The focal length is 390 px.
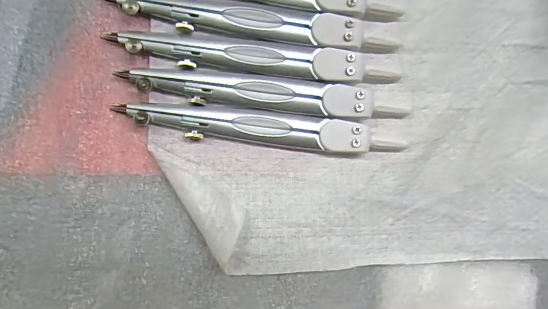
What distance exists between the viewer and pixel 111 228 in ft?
0.530

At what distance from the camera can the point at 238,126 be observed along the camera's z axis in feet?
0.569

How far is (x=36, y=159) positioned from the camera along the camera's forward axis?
16.1 cm

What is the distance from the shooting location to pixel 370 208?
182 mm

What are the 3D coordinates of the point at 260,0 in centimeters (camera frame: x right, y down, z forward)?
(-0.6, -6.9, 17.3)

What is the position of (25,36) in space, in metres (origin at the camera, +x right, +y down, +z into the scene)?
(-0.105, -0.050, 0.164)

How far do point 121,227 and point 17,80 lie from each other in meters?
0.076

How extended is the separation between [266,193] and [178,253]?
0.045m

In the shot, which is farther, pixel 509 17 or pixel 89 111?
pixel 509 17

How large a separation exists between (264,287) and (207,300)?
0.080 feet

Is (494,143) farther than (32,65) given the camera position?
Yes

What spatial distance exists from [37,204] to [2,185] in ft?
0.051

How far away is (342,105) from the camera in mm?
176

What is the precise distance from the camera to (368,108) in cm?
17.8

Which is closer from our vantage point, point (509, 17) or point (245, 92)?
point (245, 92)

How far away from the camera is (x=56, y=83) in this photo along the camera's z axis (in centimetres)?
16.7

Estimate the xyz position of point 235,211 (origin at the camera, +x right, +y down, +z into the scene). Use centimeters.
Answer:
(-1.7, 2.4, 16.5)

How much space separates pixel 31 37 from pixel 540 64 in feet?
0.792

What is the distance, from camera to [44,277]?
15.6 centimetres

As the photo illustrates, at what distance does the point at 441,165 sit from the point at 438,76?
1.73 inches

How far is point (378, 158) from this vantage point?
18.6 centimetres
